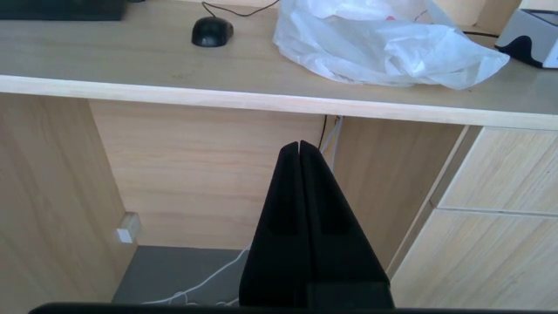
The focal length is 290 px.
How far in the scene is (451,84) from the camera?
0.278m

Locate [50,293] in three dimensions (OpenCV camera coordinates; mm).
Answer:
(-585, 338, 713)

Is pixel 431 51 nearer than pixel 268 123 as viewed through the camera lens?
Yes

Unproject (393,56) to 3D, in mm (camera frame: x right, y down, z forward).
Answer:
(100, -91, 247)

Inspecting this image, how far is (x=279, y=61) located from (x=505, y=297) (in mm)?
588

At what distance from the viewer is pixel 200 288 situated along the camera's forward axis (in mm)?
1091

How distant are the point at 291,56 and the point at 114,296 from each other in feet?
3.694

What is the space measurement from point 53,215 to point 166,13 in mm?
576

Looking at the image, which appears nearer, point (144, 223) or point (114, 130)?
point (114, 130)

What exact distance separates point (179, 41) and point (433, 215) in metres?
0.431

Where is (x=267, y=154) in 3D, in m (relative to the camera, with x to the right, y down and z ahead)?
(-0.041, -0.020, 0.949)

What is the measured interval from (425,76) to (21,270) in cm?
86.2

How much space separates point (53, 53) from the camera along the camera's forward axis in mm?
329

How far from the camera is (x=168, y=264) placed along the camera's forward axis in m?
1.146

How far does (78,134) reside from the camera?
0.792m

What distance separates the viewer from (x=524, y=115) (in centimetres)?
29.8

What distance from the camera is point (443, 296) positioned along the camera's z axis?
518 mm

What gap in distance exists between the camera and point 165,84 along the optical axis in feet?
0.921

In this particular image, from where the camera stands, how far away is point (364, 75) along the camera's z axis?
30.4 cm

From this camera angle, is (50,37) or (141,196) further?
(141,196)

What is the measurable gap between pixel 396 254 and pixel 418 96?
28.3 cm

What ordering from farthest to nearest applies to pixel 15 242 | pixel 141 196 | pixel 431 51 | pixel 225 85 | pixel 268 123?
pixel 141 196 > pixel 268 123 > pixel 15 242 > pixel 225 85 > pixel 431 51

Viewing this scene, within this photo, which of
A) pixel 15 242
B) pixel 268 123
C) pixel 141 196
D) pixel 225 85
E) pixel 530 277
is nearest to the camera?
pixel 225 85
